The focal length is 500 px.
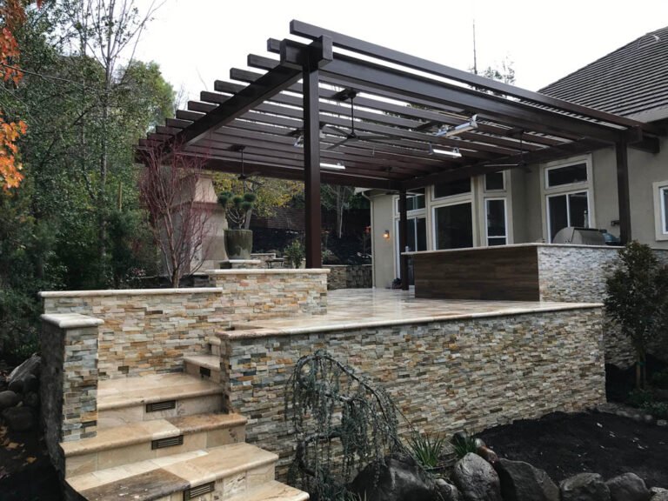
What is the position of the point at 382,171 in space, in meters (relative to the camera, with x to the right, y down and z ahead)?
(1.17, -1.90, 12.19)

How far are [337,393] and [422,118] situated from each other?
228 inches

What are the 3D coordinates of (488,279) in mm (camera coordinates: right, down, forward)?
(2608, 492, 8508)

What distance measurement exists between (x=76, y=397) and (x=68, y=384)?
0.10 metres

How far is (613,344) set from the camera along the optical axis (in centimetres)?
786

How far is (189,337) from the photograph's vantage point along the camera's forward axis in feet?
16.4

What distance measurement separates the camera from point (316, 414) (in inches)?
144

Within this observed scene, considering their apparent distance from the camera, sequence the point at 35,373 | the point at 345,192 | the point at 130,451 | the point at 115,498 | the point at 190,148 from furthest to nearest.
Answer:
the point at 345,192 → the point at 190,148 → the point at 35,373 → the point at 130,451 → the point at 115,498

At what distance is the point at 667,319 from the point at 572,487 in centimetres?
438

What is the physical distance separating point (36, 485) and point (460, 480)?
322 cm

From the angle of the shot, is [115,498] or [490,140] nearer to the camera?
[115,498]

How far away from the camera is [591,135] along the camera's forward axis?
9.00 metres

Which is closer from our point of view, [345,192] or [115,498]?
[115,498]

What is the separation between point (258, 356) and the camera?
4027 millimetres

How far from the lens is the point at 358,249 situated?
2402 cm

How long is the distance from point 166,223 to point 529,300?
18.6 feet

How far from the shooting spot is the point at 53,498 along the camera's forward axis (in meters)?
3.33

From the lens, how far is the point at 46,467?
147 inches

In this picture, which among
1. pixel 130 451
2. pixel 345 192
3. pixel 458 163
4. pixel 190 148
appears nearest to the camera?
pixel 130 451

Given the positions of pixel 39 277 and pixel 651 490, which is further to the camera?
pixel 39 277

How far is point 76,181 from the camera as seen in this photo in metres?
7.75

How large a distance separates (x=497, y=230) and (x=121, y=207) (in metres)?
8.32

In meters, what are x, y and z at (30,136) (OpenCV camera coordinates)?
(-4.26, -1.59, 7.05)
